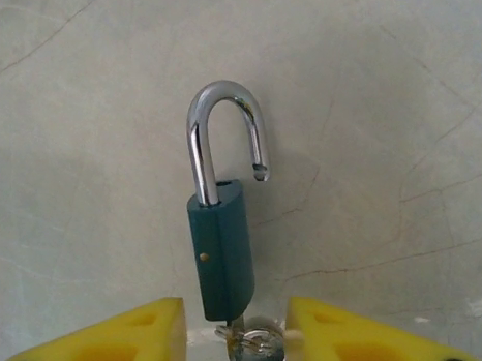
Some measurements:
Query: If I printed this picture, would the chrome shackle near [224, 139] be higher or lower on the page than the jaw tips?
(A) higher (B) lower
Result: A
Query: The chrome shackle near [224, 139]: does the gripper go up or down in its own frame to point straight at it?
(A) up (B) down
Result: A
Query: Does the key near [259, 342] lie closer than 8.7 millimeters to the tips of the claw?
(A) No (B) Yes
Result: A
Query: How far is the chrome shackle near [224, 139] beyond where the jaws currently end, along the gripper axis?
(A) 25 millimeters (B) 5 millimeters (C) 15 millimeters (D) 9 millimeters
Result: A
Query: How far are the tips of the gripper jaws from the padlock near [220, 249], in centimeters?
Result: 1.8 centimeters
